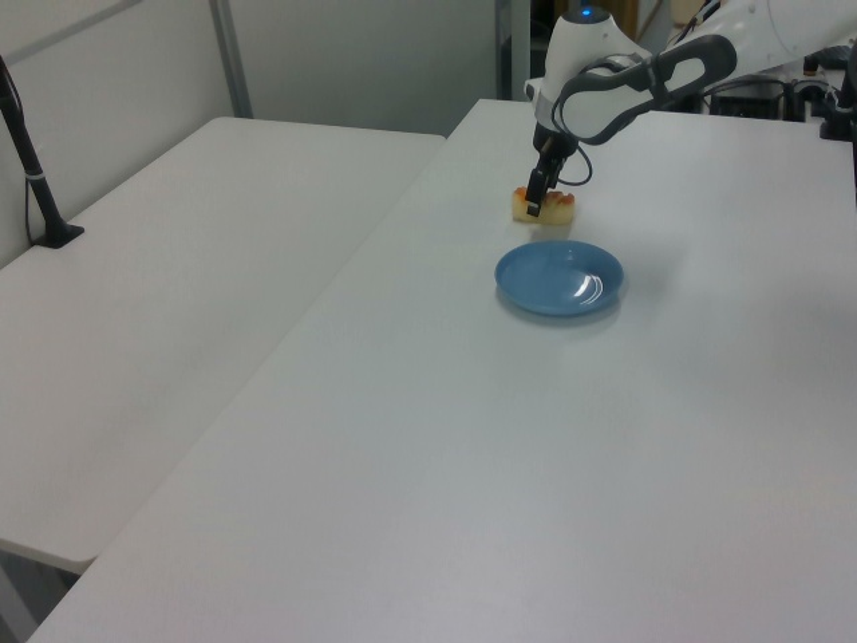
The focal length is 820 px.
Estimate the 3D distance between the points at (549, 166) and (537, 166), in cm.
3.2
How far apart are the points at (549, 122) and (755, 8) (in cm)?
36.8
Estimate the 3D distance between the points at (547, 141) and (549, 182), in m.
0.078
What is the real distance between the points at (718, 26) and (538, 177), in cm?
39.1
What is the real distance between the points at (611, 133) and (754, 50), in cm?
21.3
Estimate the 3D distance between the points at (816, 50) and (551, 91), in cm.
39.0
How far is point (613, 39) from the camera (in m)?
1.179
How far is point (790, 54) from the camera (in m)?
1.005
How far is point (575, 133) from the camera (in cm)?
116.9
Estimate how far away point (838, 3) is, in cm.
92.8
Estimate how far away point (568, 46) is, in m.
1.194
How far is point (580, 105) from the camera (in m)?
1.135
